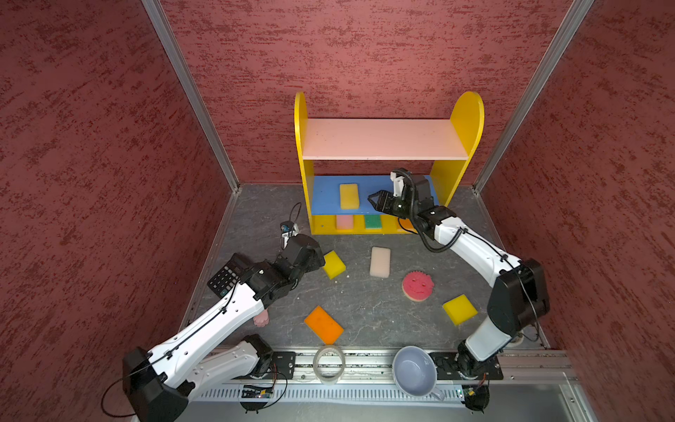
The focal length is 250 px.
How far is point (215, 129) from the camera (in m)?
1.041
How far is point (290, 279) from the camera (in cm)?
54.8
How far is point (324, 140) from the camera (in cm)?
79.6
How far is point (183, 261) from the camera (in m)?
0.880
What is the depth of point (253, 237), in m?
1.048
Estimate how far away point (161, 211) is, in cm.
78.0
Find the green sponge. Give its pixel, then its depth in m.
(371, 222), 1.063 m
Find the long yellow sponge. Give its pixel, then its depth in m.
(348, 192), 0.988 m
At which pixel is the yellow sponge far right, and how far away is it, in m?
(460, 308), 0.855 m
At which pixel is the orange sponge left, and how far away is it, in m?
(318, 319), 0.824 m
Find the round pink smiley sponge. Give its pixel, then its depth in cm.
(417, 286), 88.3 cm
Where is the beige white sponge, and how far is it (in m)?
(379, 266), 0.942 m
